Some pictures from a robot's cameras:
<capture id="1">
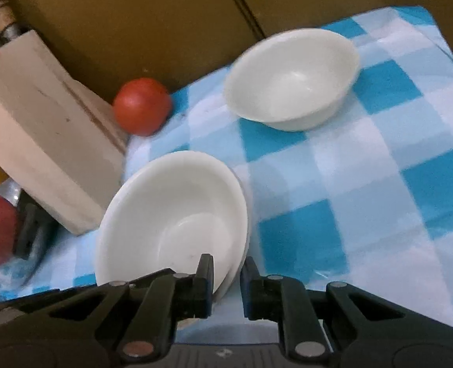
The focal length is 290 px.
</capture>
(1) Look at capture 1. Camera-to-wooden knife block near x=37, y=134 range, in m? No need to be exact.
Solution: About 0.22 m.
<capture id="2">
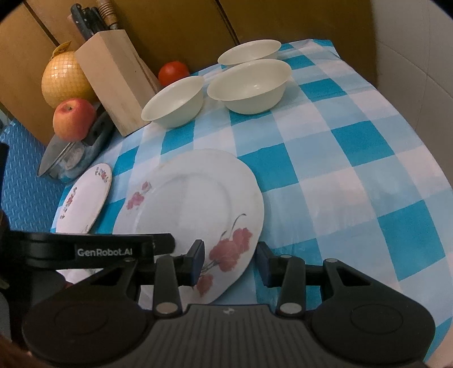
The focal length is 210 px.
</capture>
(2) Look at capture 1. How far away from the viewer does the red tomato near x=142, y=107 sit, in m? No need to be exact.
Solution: About 0.30 m.
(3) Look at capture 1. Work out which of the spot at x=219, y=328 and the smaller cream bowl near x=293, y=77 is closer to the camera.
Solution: The spot at x=219, y=328.
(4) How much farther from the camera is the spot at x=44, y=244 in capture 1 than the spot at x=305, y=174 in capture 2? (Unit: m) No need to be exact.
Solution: 0.14 m.
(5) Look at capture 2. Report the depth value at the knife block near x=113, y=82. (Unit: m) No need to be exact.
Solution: About 0.30 m.
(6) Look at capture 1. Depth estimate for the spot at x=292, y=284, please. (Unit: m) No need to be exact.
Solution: About 0.09 m.
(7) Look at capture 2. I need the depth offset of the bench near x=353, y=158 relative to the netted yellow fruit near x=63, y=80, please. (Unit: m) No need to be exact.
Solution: About -0.09 m.
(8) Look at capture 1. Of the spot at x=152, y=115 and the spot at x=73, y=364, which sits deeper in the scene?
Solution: The spot at x=152, y=115.
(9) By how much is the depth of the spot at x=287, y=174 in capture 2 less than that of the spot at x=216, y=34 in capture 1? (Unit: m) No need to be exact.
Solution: 0.11 m.
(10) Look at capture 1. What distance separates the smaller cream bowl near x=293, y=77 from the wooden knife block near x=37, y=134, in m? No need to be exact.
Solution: About 0.24 m.
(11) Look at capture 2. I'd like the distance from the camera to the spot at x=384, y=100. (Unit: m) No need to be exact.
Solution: About 0.19 m.
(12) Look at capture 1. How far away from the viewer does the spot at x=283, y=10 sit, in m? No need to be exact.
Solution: About 0.28 m.
